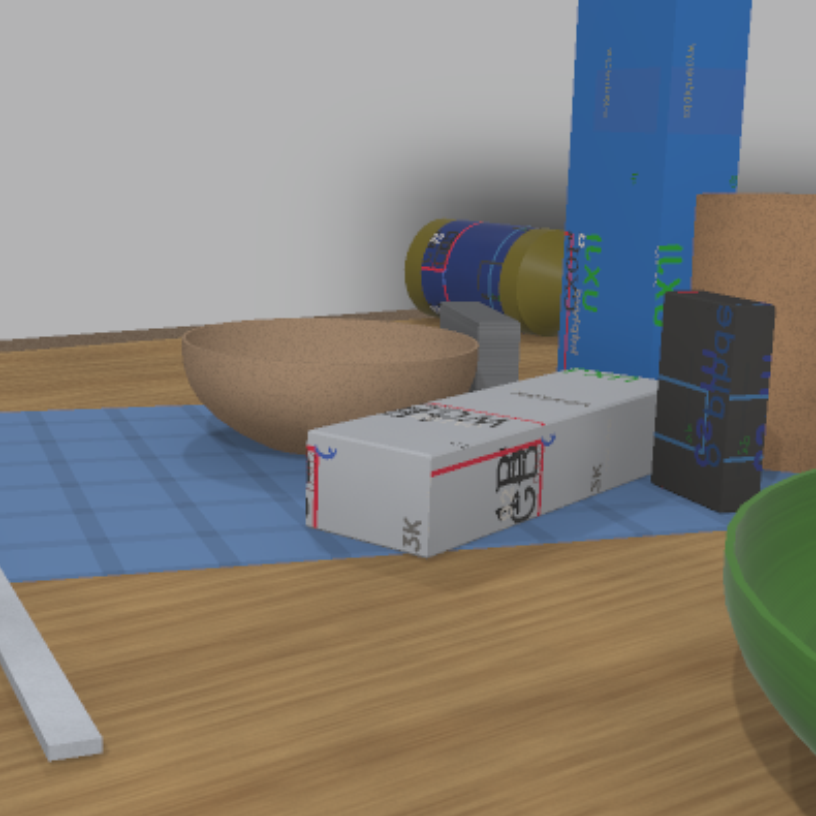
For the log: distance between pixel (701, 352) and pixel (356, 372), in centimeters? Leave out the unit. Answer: 11.1
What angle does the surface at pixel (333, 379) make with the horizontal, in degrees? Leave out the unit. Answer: 86
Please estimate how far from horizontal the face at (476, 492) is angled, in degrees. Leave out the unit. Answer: 90
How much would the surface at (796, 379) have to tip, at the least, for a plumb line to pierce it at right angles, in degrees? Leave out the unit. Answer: 86
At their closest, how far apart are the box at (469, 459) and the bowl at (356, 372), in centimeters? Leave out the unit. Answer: 1.4
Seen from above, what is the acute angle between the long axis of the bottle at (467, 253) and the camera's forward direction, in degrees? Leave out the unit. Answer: 42
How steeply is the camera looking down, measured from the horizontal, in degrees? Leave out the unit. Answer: 12
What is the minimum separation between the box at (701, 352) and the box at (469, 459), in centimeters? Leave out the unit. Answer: 0.6
